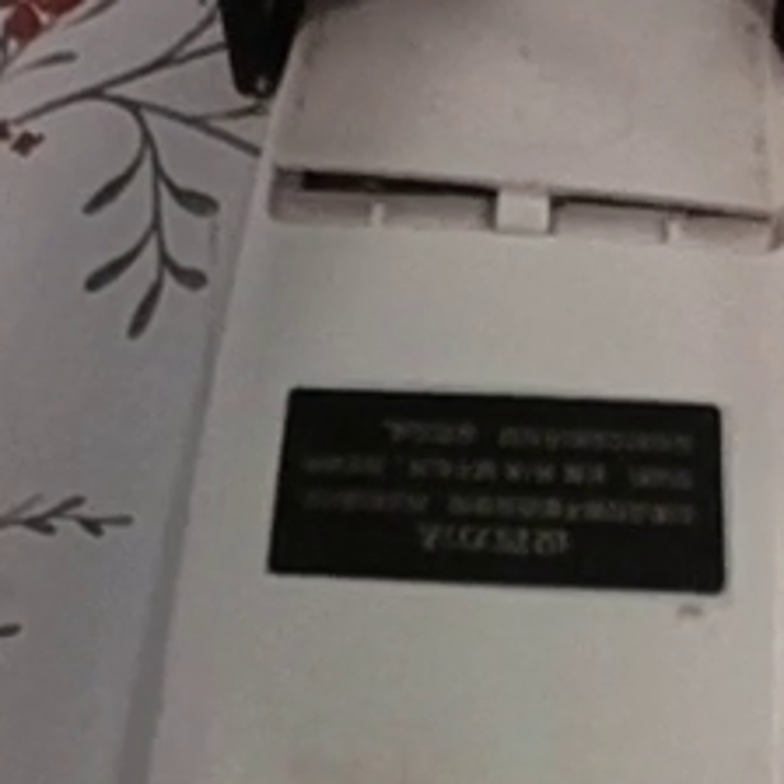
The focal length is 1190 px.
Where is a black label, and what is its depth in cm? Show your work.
Location: (488, 491)
Opposite edges: (277, 480), (721, 500)
Size in the image = √((721 − 277)² + (500 − 480)²) = 444 px
Real size ≈ 3.7 cm
Depth = focal length × real size ÷ size in the image = 1190 × 3.7 ÷ 444 = 9.9 cm
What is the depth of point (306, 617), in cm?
9.4
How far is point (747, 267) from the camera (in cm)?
10.5
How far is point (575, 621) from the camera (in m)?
0.09
